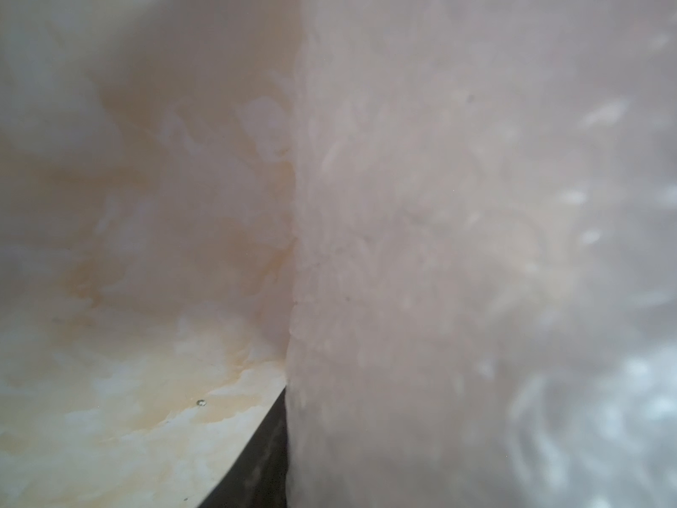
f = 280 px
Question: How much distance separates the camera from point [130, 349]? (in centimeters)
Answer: ~10.5 centimeters

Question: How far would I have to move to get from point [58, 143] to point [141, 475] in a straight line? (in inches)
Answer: ~5.3 inches

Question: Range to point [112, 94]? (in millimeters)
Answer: ~73 millimeters

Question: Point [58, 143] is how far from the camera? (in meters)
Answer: ~0.075 meters

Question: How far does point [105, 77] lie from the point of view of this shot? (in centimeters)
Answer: ~7.1 centimeters

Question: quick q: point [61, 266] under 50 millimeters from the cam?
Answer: No

